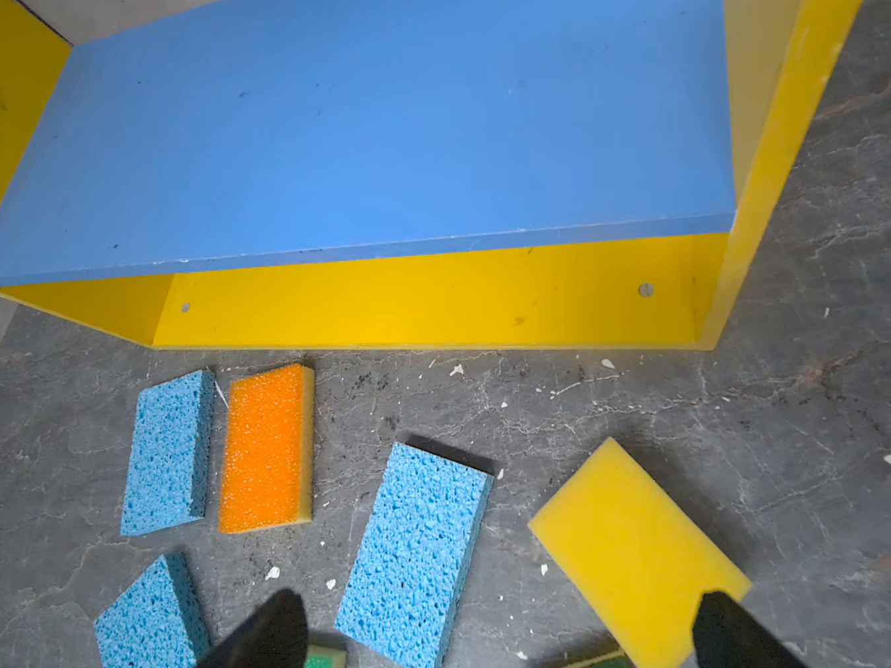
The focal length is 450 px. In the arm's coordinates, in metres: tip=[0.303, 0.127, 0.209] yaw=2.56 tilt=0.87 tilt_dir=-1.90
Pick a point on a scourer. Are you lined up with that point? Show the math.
Scourer: at (642, 563)
Going straight down, the gripper lands at: (586, 564)
Error right in the image ≈ 0.030 m
Error up in the image ≈ 0.000 m
Image right, in the arm's axes = (cos(yaw), sin(yaw)) = (cos(2.56), sin(2.56)) = (-0.836, 0.549)
Image up, in the arm's axes = (-sin(yaw), cos(yaw)) = (-0.549, -0.836)
Move = error right × image right + error up × image up = 0.030 × (-0.836, 0.549) + 0.000 × (-0.549, -0.836) = (-0.025, 0.016) m
Goal = tip + move = (0.303, 0.127) + (-0.025, 0.016) = (0.278, 0.143) m
Length of the move = √((-0.025)² + 0.016²) = 0.030 m
Lined up (within 0.02 m)? 0.030 ≥ 0.02, so no
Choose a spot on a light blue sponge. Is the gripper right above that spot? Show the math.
Light blue sponge: at (399, 605)
Going straight down, the gripper lands at: (586, 564)
Error right in the image ≈ -0.123 m
Error up in the image ≈ -0.024 m
Image right, in the arm's axes = (cos(yaw), sin(yaw)) = (cos(2.56), sin(2.56)) = (-0.836, 0.549)
Image up, in the arm's axes = (-sin(yaw), cos(yaw)) = (-0.549, -0.836)
Move = error right × image right + error up × image up = -0.123 × (-0.836, 0.549) + (-0.024) × (-0.549, -0.836) = (0.116, -0.047) m
Goal = tip + move = (0.303, 0.127) + (0.116, -0.047) = (0.419, 0.080) m
Length of the move = √(0.116² + (-0.047)²) = 0.125 m
Lined up (within 0.02 m)? 0.125 ≥ 0.02, so no
